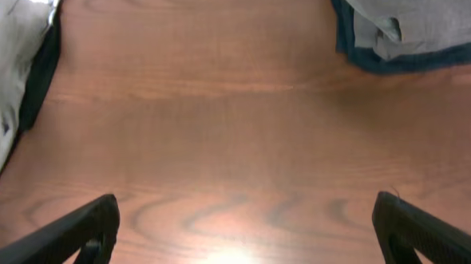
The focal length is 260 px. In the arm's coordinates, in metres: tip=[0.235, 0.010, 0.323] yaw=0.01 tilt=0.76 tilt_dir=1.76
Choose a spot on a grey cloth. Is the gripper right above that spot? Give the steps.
Grey cloth: at (433, 13)
Going straight down, the gripper lands at: (279, 206)
Offset right in the picture ≈ 0.227 m
Offset up in the picture ≈ 0.260 m
Picture right, in the arm's axes = (cos(yaw), sin(yaw)) = (cos(0.01), sin(0.01)) = (1.000, 0.010)
Picture up, in the arm's axes = (-sin(yaw), cos(yaw)) = (-0.010, 1.000)
Move = offset right × picture right + offset up × picture up = 0.227 × (1.000, 0.010) + 0.260 × (-0.010, 1.000) = (0.224, 0.262) m
Goal = tip + move = (0.235, 0.010) + (0.224, 0.262) = (0.459, 0.272) m
Distance to move = √(0.224² + 0.262²) = 0.345 m
Lined up (within 0.02 m)? 0.345 ≥ 0.02, so no
